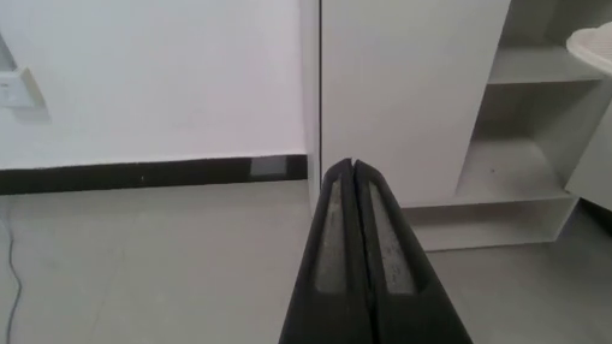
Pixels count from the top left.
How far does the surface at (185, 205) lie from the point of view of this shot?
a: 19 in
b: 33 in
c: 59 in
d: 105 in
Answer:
b
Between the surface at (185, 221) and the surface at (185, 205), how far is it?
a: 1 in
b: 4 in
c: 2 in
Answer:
c
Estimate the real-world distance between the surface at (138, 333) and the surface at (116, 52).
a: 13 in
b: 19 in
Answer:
b
